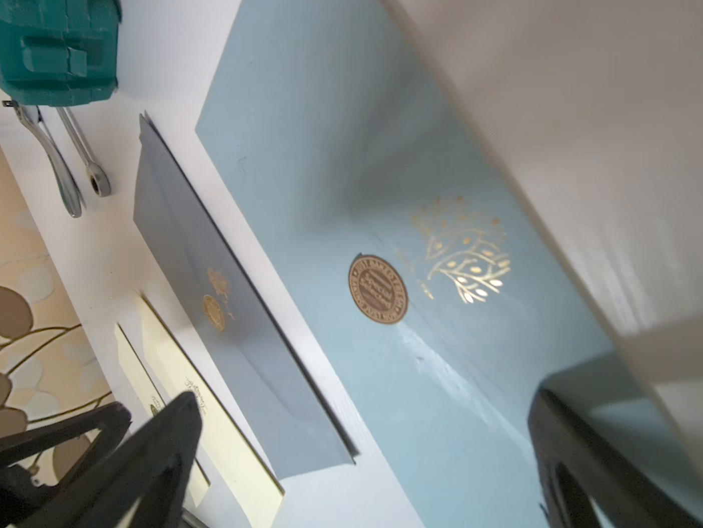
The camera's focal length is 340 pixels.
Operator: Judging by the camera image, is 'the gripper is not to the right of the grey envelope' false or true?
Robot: False.
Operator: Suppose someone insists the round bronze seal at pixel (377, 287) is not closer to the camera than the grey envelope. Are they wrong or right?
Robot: Wrong.
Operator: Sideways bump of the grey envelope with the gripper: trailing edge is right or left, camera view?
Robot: Right.
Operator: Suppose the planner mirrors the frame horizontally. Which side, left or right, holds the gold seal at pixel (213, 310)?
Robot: Right.
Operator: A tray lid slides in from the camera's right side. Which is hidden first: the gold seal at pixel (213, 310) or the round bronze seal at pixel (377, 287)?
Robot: The round bronze seal.
